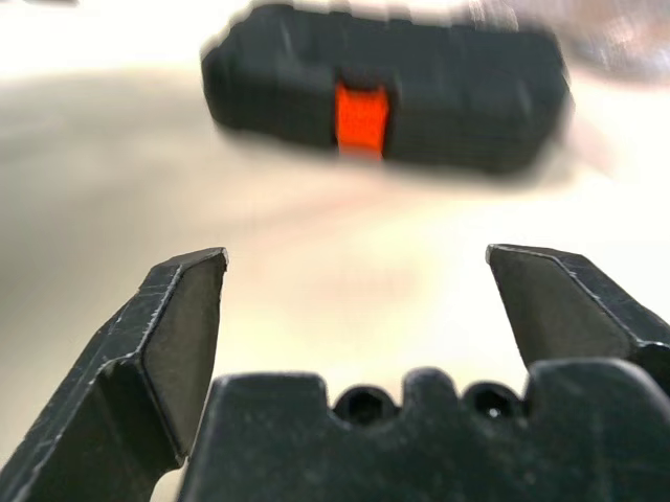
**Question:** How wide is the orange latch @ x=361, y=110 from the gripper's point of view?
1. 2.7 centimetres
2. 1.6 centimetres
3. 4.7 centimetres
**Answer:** 1.

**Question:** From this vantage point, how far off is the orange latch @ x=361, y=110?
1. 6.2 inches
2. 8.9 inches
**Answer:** 2.

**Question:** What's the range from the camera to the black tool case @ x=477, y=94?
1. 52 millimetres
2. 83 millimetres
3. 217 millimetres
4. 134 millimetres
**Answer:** 3.

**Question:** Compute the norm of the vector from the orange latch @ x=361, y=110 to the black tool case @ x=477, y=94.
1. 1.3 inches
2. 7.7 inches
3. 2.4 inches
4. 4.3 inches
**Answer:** 3.

